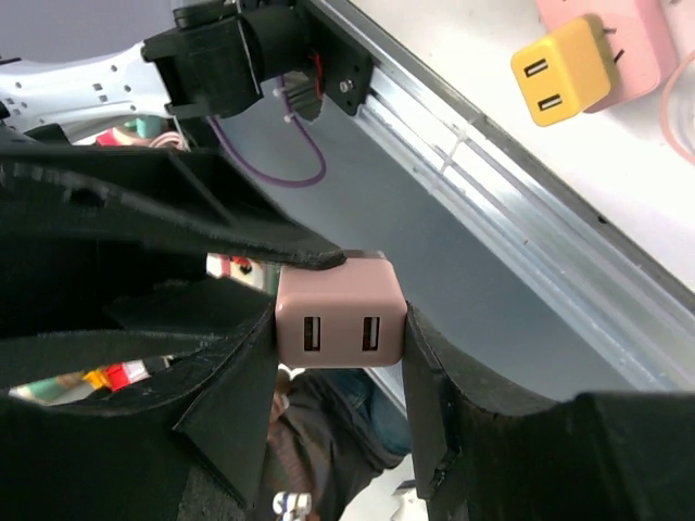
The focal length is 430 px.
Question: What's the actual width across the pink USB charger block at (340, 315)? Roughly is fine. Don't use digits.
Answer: Four centimetres

